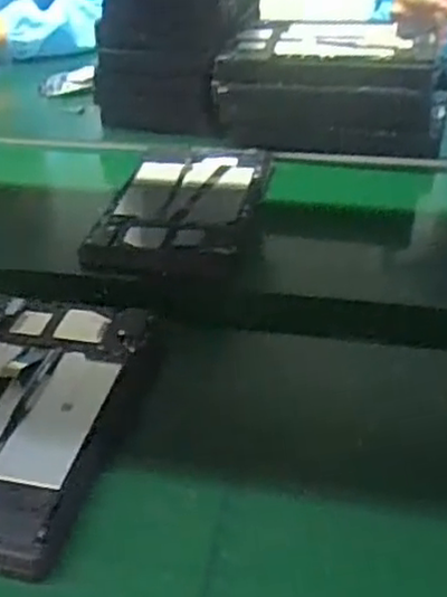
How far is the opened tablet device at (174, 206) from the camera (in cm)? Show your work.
Edges: (82, 268), (270, 160)
Physical span ~ 23.1 cm
Span in pixels = sqrt((270 - 82)**2 + (268 - 160)**2) = 217 px
Focal length ~ 780 px
Distance from the camera = focal length * physical span / span in pixels = 780 * 23.1 / 217 = 83.0 cm
